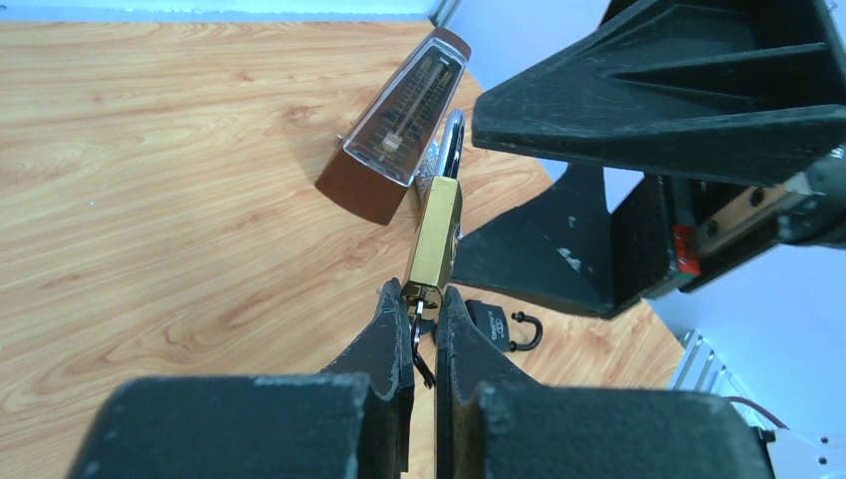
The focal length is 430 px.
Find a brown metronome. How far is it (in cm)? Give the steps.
Position in the image: (365, 179)
Edge pixels: (348, 210), (451, 32)
Apparent span = √((451 − 348)² + (210 − 32)²) = 206 px
True span ≈ 20.8 cm
Depth = focal length × true span ÷ apparent span = 430 × 20.8 ÷ 206 = 43.4 cm
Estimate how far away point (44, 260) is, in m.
0.32
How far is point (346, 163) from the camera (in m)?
0.44
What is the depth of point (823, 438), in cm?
37.7
